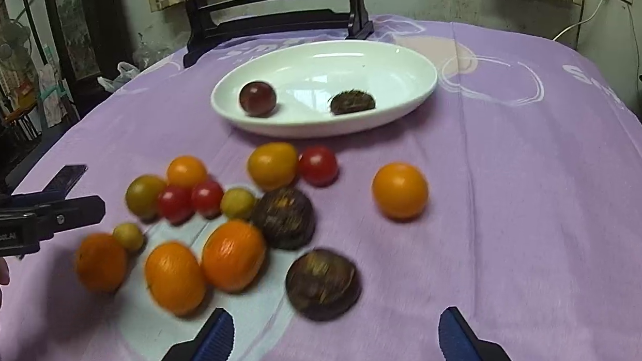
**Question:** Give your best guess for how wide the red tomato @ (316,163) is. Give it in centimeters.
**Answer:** About 3.1 cm.

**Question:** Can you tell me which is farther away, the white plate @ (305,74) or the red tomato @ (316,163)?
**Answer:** It would be the white plate.

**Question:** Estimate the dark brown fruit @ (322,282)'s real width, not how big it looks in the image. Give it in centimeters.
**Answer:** Close to 4.0 cm.

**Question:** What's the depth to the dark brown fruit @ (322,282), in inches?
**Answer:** Depth: 6.6 in.

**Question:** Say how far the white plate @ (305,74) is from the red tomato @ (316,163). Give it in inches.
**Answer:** ~8.7 in

